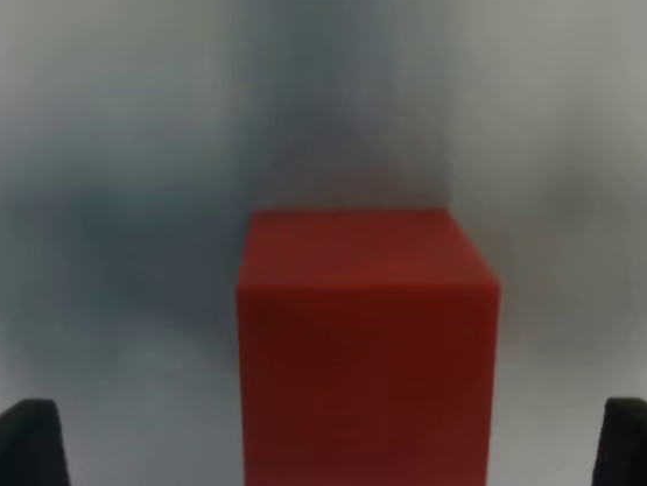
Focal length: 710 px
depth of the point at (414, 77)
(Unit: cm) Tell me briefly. Approximately 13.7 centimetres.
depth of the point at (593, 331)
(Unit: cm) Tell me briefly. Approximately 15.4 centimetres.
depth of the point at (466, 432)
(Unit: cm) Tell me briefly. Approximately 11.8 centimetres.
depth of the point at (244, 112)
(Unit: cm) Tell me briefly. Approximately 13.8 centimetres.
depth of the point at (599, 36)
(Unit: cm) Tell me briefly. Approximately 13.5 centimetres.
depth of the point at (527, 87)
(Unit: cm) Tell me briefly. Approximately 13.8 centimetres.
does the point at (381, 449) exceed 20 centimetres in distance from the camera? no
